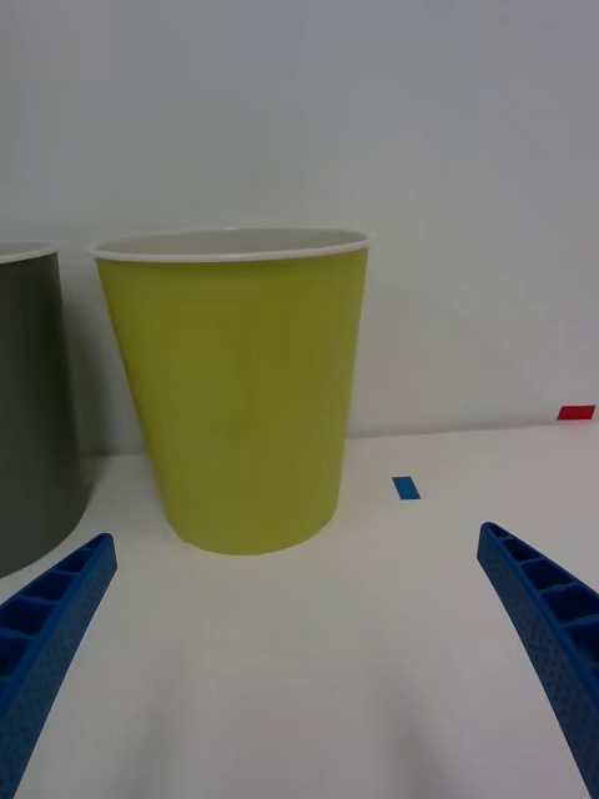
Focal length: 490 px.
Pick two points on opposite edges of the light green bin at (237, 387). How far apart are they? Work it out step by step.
True span ≈ 27.6 cm
Edge pixels: (230, 229), (230, 553)
Span in pixels = 553 - 229 = 324 px
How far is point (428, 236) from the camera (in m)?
0.466
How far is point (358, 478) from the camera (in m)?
0.477
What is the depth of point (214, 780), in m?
0.236
